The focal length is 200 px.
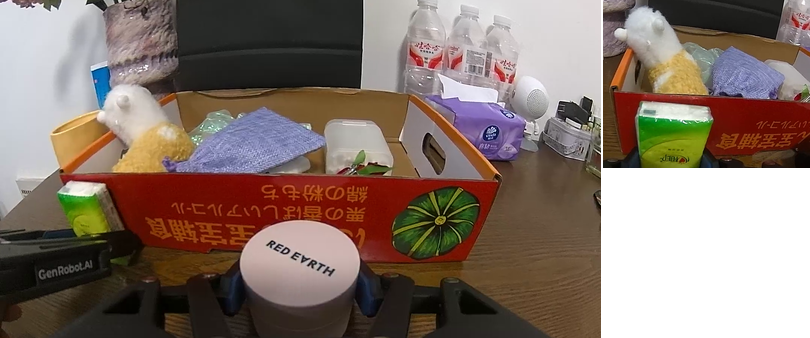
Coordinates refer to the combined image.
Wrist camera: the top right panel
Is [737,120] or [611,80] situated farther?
[611,80]

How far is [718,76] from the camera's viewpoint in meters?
0.230

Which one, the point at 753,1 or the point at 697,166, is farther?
the point at 753,1

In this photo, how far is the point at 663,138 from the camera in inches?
4.76

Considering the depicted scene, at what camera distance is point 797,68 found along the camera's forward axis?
1.329ft

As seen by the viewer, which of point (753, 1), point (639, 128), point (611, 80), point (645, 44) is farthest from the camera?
point (753, 1)

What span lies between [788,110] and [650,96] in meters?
0.118

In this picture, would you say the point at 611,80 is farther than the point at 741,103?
Yes

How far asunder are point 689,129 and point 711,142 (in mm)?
56

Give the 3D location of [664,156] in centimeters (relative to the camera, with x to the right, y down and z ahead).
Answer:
(-2.8, 5.1, 12.9)

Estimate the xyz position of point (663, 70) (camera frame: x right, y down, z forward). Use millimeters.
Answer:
(-44, -14, 197)

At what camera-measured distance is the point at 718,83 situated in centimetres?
22.0

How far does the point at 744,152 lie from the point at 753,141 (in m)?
0.017

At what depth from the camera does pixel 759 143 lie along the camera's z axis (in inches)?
7.19

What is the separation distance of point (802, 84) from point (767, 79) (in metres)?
0.081

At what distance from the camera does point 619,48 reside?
0.370m

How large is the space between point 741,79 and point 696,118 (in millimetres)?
115

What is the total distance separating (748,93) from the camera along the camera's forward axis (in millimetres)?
210

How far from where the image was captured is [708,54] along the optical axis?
0.294 meters

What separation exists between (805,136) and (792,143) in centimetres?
1.7

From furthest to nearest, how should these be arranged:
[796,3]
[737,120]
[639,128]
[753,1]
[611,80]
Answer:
[796,3], [753,1], [611,80], [737,120], [639,128]

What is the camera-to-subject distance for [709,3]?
1.102 feet

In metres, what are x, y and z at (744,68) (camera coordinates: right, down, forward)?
(0.048, -0.020, 0.243)
